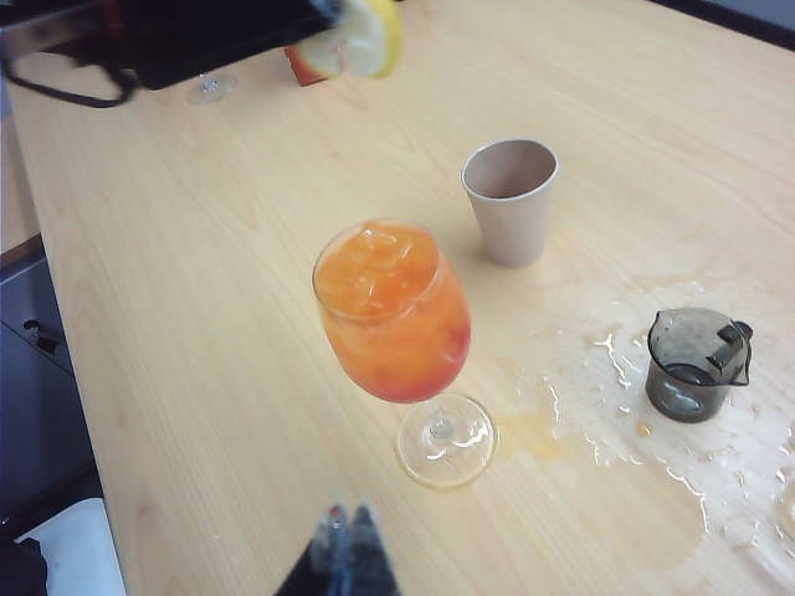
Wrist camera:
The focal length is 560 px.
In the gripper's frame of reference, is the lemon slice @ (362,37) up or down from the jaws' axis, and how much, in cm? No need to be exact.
5 cm up.
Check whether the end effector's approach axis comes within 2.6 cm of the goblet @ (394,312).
No.
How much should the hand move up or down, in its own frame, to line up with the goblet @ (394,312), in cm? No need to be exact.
6 cm down.
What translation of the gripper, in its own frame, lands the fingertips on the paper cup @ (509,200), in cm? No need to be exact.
8 cm to the right, then 8 cm down, then 35 cm forward.
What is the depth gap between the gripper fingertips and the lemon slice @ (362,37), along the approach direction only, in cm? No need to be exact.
19 cm.
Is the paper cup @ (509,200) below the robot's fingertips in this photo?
No.
